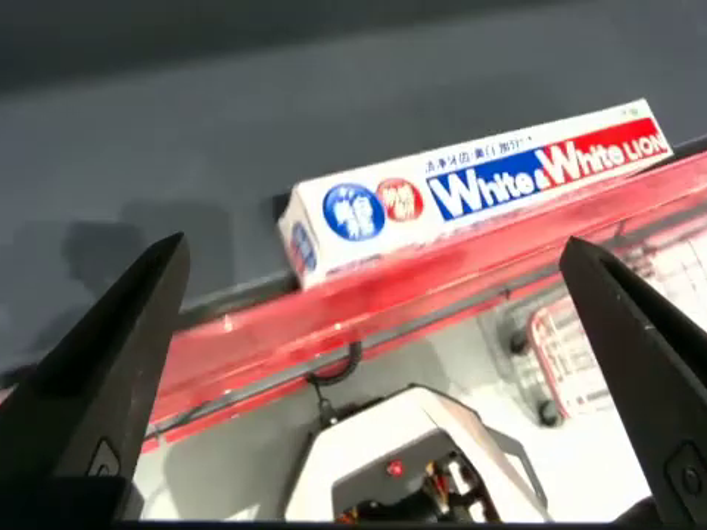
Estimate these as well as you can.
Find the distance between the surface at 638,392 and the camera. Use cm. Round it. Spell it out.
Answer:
Nine centimetres.
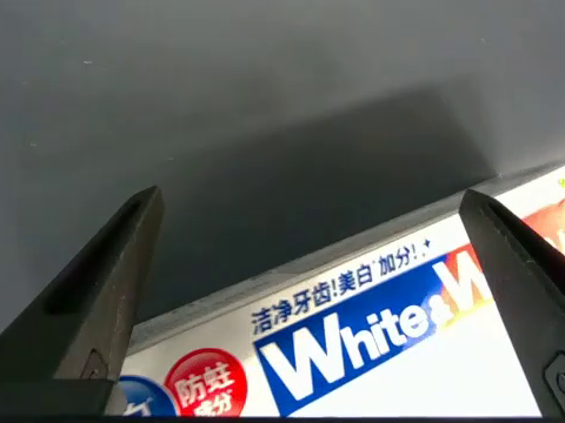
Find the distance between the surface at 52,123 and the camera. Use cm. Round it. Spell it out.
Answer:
Fifteen centimetres.
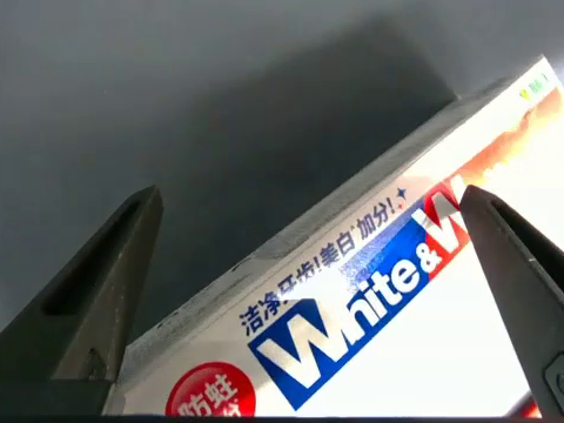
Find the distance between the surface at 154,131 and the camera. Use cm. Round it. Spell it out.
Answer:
Fourteen centimetres.
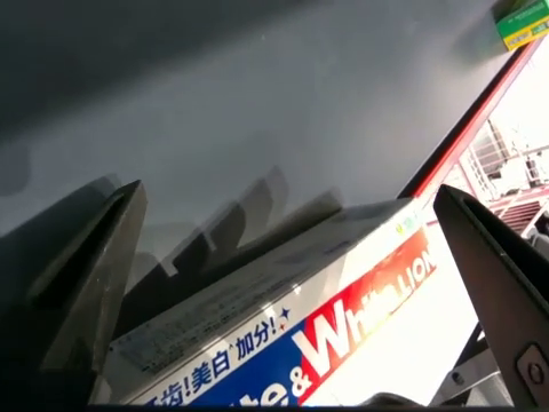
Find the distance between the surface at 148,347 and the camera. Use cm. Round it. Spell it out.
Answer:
Eleven centimetres.
